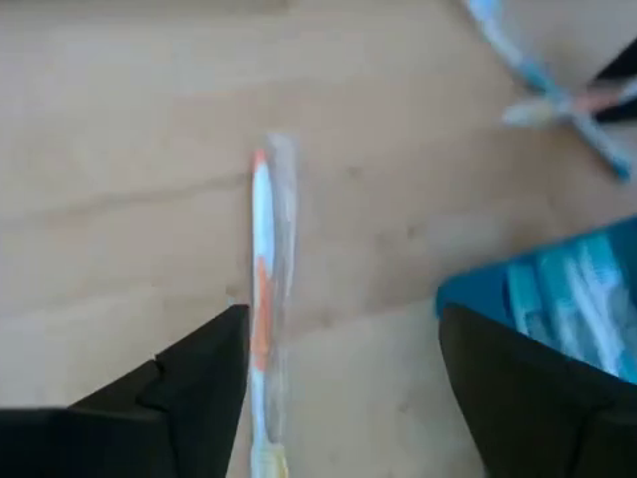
<question>How far into the scene is the spot at pixel <32, 218>, counting from the camera (cm)? Round it.</question>
<answer>20</answer>
<question>what depth is the spot at pixel <181, 410> at
[cm] Round it.</question>
<answer>6</answer>
<question>Judging by depth only, is the spot at pixel <247, 247> nearer to the viewer than the spot at pixel <635, 417>?</question>
<answer>no</answer>
